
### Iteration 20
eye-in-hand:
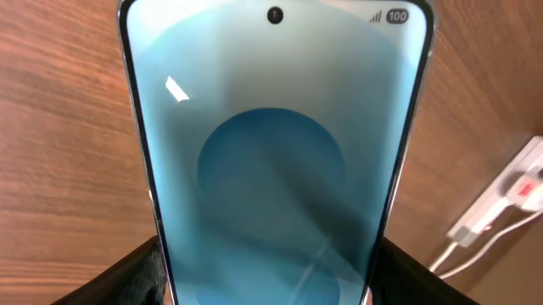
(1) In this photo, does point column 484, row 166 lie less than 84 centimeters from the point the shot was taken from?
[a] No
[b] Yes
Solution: b
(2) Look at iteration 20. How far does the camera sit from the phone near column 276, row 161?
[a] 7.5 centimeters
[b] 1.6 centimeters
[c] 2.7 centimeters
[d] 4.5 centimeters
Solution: a

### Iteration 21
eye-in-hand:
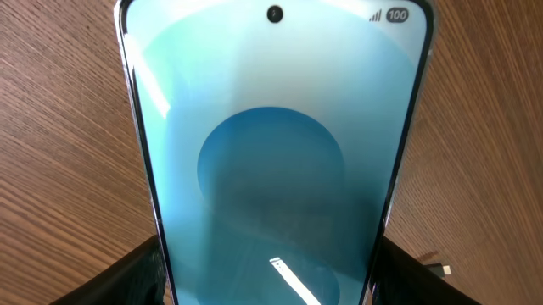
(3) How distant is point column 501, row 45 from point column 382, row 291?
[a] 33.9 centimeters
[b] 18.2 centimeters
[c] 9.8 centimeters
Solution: b
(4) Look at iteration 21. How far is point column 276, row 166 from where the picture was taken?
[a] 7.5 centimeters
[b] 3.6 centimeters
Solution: a

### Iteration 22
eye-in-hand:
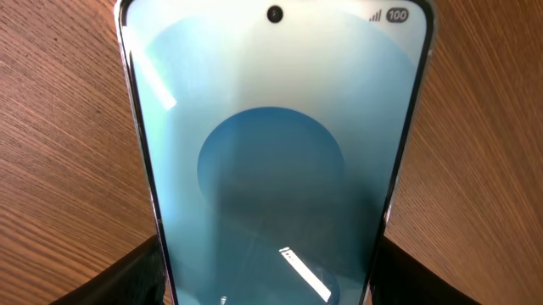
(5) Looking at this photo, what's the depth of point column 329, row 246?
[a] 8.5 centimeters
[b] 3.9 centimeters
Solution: a
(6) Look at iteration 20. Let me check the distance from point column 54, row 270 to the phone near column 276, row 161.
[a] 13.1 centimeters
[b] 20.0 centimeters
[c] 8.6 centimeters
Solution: b
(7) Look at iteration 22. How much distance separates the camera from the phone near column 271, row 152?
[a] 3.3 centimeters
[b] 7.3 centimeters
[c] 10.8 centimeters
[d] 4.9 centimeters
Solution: b
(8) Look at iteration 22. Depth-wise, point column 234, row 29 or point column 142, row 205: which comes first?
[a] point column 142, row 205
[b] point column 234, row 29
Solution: b
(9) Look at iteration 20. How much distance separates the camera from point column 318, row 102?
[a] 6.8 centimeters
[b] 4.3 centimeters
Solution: a
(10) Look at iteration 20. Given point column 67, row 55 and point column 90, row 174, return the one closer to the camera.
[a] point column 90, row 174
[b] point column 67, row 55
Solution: b
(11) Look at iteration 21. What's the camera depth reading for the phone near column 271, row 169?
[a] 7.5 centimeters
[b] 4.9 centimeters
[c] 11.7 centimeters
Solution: a
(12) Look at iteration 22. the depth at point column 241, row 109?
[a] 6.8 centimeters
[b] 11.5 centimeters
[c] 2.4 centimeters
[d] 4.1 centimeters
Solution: a
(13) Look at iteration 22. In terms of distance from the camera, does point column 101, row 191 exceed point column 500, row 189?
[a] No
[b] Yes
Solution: a
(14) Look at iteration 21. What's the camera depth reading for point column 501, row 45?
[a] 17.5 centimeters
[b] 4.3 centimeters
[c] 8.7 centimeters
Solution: a
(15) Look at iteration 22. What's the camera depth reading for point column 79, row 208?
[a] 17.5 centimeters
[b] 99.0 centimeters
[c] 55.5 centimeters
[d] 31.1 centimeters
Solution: a
